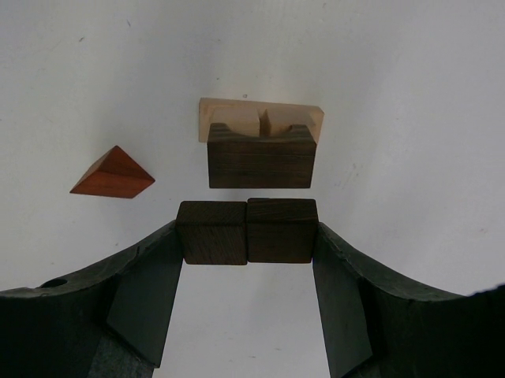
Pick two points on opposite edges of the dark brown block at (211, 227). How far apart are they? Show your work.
Real size: about 3.0 cm
Endpoints: (211, 263), (212, 201)
Apparent size = sqrt((212 - 211)^2 + (263 - 201)^2) = 62 px
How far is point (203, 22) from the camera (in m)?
0.200
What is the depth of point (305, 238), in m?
0.135
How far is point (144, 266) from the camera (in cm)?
9.7
